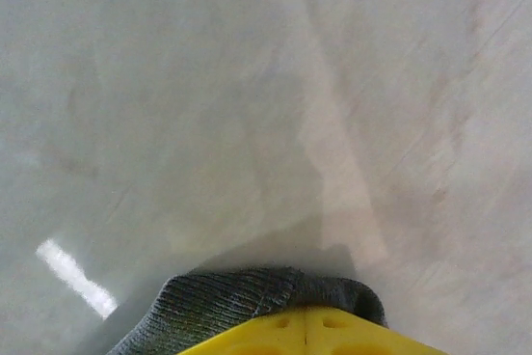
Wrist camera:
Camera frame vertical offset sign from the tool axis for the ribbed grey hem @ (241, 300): up
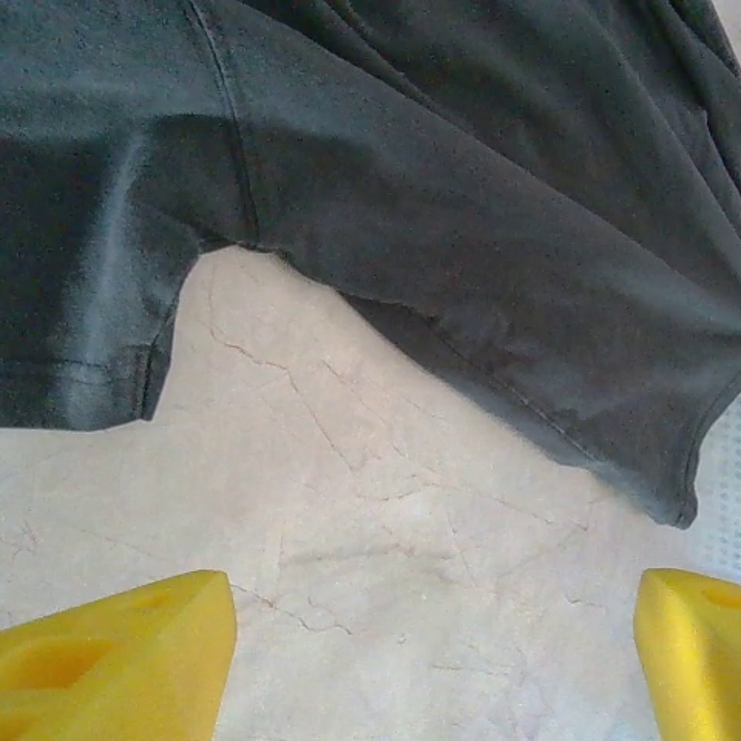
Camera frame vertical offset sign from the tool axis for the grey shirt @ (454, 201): up
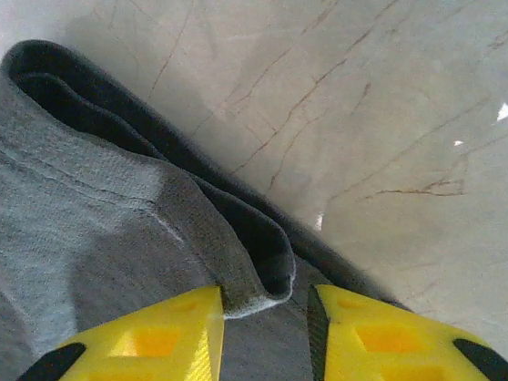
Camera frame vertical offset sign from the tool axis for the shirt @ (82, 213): up
